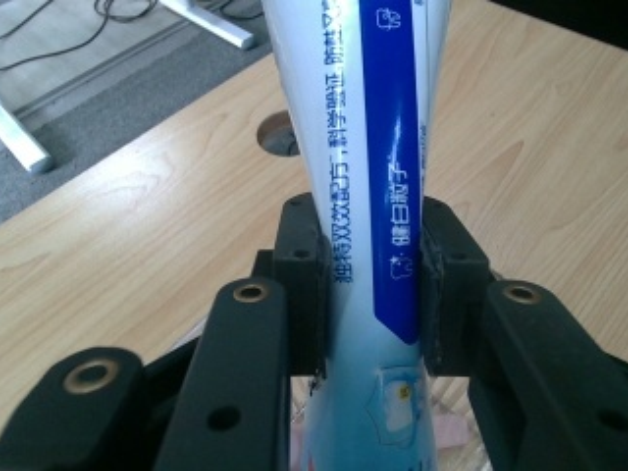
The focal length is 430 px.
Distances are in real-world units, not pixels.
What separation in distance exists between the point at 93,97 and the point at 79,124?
0.128 meters

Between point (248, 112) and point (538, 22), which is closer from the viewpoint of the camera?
point (248, 112)

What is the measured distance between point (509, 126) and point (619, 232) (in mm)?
103

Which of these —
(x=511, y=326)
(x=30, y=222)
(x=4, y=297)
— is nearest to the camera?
(x=511, y=326)

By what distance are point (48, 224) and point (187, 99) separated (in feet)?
3.737

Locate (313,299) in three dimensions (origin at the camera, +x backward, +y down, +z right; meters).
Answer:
(-0.083, 0.012, 0.000)

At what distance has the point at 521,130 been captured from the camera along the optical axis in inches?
11.61

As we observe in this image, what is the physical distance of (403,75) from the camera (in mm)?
87

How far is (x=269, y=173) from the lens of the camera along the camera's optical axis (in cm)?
28.9

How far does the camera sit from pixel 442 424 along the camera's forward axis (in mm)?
193

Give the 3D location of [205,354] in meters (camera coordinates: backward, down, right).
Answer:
(-0.062, 0.017, -0.016)

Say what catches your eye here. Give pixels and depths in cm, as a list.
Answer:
- tube (381, 167): 8.8 cm

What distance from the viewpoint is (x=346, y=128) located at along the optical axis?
8.8 centimetres

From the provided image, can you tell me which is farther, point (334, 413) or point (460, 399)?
point (460, 399)

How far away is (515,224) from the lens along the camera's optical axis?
25.1 centimetres

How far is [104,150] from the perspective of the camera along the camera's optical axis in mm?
1216

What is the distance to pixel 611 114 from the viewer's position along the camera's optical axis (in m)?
0.298

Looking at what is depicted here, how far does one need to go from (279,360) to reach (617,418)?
4.4 cm
